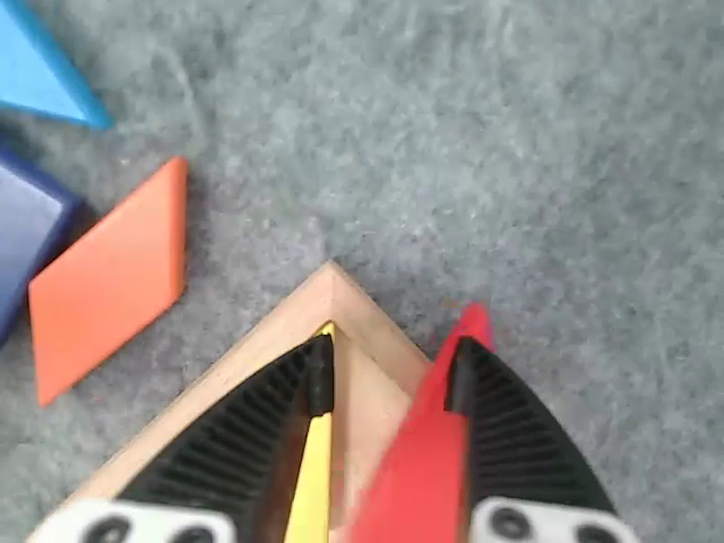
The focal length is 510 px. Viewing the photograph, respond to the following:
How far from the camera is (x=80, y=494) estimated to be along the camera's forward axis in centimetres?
14.8

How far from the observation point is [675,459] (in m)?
0.158

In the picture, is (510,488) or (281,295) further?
(281,295)

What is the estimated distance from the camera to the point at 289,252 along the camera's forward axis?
0.449 ft

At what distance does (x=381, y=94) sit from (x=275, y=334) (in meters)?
0.067

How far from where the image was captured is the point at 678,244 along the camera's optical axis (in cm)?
14.1

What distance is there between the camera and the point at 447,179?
0.134 m

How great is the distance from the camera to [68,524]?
0.072 metres

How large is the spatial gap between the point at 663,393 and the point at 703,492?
4.1 cm

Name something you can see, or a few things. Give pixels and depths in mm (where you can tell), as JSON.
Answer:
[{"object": "yellow triangle", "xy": [315, 476], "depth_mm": 143}, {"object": "red triangle", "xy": [421, 464]}]

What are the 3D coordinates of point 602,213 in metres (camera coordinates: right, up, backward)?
(0.066, 0.014, -0.138)

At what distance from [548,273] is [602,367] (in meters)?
0.034

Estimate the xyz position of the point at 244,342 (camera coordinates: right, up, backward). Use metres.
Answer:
(-0.030, -0.021, -0.137)

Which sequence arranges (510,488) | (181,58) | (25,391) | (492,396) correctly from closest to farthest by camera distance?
(510,488) < (492,396) < (181,58) < (25,391)

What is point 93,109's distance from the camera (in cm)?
11.9

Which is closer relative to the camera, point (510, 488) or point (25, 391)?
point (510, 488)

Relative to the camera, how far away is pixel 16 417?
0.147 m

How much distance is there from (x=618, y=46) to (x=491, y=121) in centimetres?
3.5
